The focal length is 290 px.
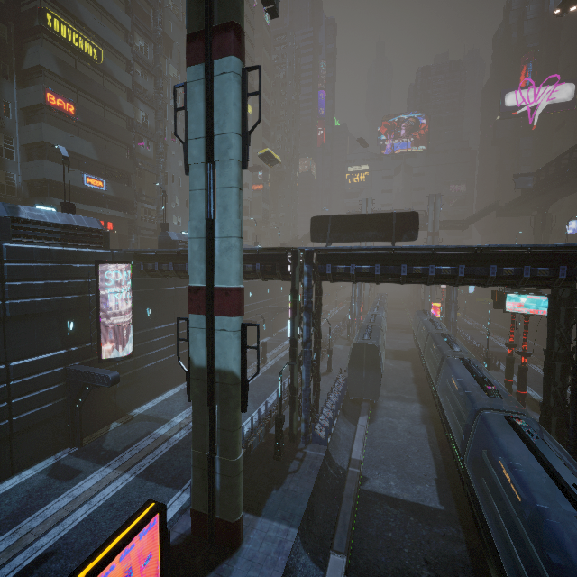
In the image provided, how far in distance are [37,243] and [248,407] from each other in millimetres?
17212

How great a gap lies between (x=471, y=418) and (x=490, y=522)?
5034mm

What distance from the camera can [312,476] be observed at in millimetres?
15203

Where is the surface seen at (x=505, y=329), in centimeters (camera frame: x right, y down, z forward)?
(4058, 768, 5400)

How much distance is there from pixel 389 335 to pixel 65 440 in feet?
155

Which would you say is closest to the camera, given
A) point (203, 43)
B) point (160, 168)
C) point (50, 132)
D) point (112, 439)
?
point (203, 43)

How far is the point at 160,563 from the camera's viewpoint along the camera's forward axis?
297 inches

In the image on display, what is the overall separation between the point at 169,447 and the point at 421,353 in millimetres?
26402

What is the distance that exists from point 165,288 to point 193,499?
16.8 metres

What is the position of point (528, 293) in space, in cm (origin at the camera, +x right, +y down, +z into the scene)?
(1707, 35, 2050)

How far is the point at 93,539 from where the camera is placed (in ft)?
37.9

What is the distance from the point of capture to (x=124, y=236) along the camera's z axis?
115ft

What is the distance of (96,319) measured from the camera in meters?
18.9

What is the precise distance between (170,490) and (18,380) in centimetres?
968

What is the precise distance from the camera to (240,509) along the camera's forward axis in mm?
11266

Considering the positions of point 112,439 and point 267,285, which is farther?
point 267,285

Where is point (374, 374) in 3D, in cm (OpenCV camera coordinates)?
(705, 705, 2362)

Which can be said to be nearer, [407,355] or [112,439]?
[112,439]

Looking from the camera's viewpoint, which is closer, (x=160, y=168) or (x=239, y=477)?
(x=239, y=477)

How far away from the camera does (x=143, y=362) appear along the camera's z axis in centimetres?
2247

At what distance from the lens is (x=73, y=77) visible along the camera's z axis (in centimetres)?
2594

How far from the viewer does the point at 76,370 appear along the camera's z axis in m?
16.7

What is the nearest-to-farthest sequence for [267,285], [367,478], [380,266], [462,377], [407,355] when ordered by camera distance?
[380,266], [367,478], [462,377], [407,355], [267,285]
